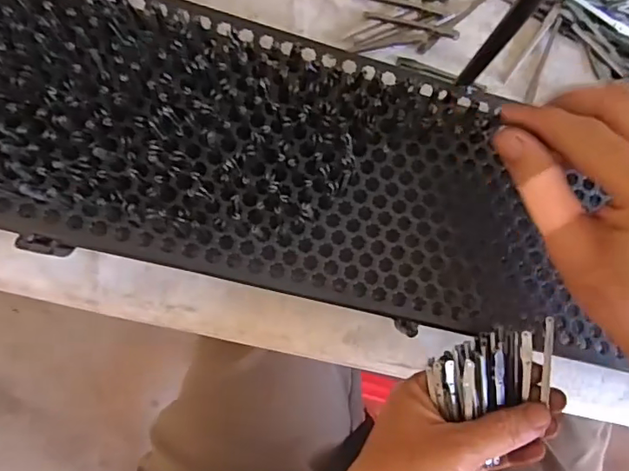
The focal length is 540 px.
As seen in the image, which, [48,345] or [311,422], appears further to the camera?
[48,345]

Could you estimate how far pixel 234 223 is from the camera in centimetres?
31.0

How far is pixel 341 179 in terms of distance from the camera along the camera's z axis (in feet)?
1.036

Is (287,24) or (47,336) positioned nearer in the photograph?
(287,24)

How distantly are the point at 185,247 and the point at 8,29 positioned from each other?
5.24 inches

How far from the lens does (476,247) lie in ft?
1.021

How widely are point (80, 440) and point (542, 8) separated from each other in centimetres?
92.3

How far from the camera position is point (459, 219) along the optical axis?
1.030 ft

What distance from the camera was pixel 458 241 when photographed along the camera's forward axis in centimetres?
31.2

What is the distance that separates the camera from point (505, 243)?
1.020ft

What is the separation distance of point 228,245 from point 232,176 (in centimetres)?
3.8

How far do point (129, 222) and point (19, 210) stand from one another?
0.053 metres

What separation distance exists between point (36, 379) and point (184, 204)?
30.23 inches

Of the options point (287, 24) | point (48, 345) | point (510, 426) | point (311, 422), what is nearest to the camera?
point (510, 426)

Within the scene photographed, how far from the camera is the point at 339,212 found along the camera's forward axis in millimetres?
313

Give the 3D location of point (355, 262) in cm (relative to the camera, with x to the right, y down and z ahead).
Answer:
(2.5, 1.6, 30.9)

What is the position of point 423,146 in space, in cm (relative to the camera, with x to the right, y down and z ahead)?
(6.6, -5.1, 32.0)

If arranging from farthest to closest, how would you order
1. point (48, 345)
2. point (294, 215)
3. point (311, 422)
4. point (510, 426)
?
point (48, 345) → point (311, 422) → point (294, 215) → point (510, 426)

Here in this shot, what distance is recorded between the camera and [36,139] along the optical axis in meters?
0.304

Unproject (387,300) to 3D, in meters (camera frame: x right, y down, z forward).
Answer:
(0.043, 0.038, 0.305)

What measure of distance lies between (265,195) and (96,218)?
87 millimetres

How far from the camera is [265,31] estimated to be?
0.324 m

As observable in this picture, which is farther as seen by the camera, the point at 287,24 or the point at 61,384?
the point at 61,384
